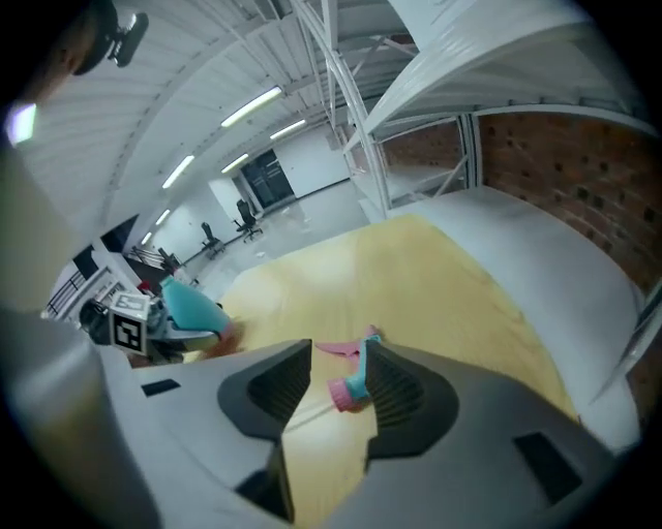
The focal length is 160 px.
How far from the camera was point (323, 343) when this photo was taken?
0.630 ft

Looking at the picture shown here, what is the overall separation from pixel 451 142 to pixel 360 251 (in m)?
1.124

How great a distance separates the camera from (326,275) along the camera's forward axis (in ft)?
1.011

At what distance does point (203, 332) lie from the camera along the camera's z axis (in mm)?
211

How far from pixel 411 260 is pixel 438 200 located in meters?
0.601

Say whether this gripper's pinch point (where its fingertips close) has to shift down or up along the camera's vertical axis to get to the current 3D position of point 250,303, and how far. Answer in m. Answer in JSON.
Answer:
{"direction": "down", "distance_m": 0.037}

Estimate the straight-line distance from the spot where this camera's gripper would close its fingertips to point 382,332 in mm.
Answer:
99

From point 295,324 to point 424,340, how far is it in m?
0.188

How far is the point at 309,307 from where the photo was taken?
0.258 metres

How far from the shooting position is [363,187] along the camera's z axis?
4.831ft

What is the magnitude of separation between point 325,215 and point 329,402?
3239mm

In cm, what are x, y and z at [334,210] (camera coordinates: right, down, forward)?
(-2.1, -116.2, 318.7)

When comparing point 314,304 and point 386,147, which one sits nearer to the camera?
point 314,304

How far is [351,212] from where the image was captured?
2.777 metres

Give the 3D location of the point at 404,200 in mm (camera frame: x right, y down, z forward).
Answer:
(376, -349, 771)

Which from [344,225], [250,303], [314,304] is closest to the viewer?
[314,304]

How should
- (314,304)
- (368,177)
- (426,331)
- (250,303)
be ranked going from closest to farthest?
(426,331) → (314,304) → (250,303) → (368,177)

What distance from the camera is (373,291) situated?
0.755ft

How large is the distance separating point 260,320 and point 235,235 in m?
5.427

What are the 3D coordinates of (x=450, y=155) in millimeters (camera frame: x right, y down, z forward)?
(795, -761, 800)

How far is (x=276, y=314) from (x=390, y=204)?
27.80 inches

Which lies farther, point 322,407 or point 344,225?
point 344,225

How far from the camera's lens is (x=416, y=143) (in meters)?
1.152

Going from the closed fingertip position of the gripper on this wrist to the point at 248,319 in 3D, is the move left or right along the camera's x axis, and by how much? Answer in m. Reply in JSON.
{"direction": "left", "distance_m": 0.175}

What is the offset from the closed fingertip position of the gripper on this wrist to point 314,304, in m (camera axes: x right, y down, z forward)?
(-0.028, 0.014, 0.153)

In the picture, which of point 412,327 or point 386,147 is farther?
point 386,147

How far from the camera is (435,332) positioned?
149 mm
